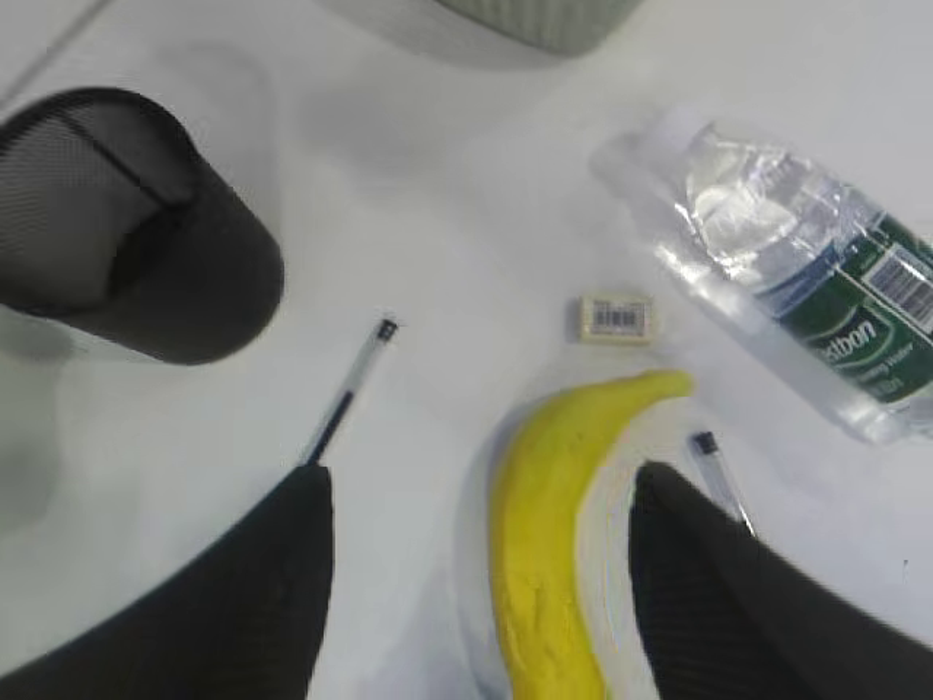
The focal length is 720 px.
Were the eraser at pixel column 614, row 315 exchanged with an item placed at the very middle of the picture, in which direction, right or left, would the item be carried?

right

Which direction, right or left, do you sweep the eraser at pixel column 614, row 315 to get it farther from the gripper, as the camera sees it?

right

